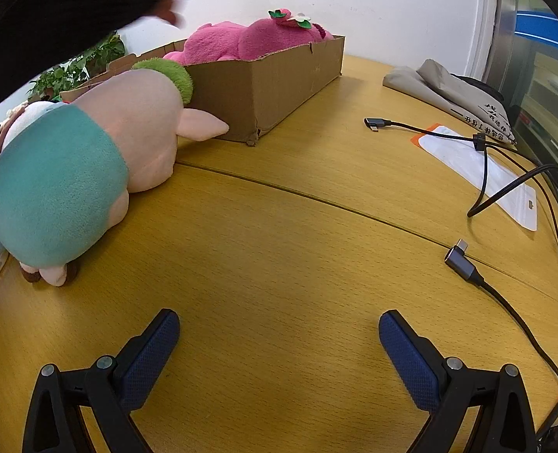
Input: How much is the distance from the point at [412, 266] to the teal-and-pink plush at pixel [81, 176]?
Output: 0.194 m
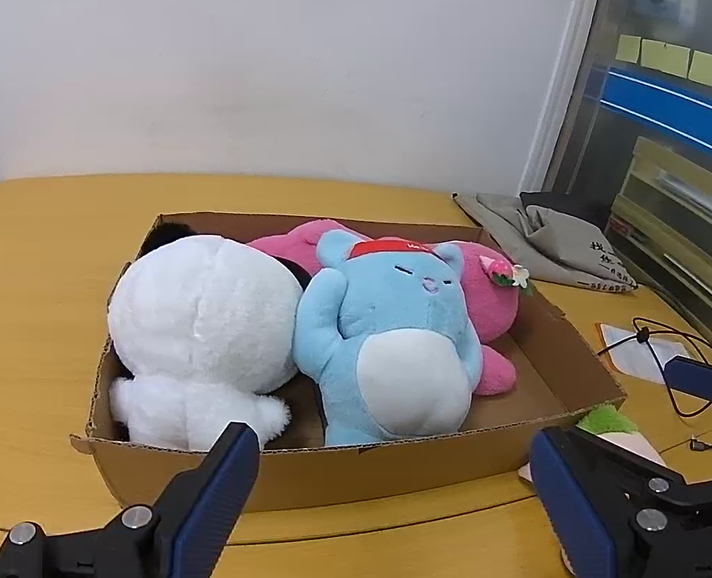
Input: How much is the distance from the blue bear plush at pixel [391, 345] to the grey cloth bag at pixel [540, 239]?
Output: 0.527 m
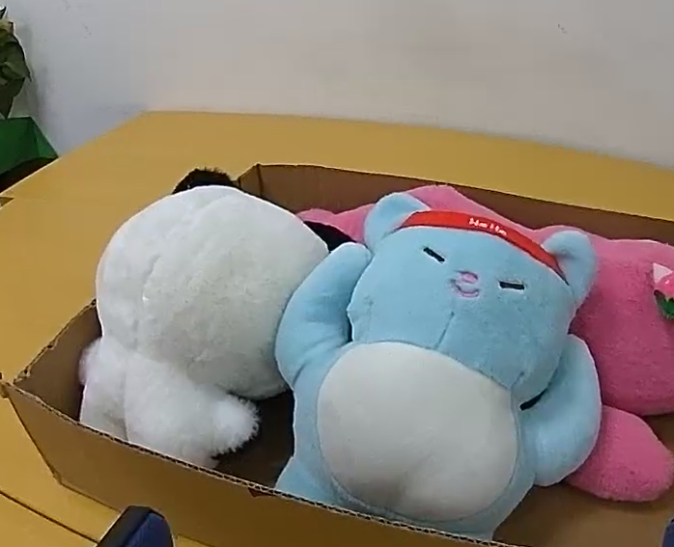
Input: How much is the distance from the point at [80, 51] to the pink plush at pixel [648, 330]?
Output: 1.093 m
